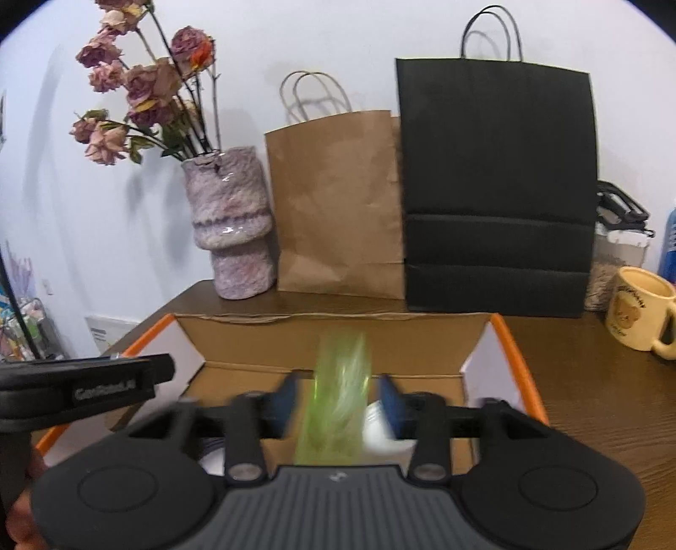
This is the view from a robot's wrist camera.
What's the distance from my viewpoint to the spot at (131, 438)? It's about 6.0 centimetres away.
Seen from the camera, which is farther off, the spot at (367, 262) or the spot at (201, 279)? The spot at (201, 279), I'd say.
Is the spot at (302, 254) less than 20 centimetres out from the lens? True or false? false
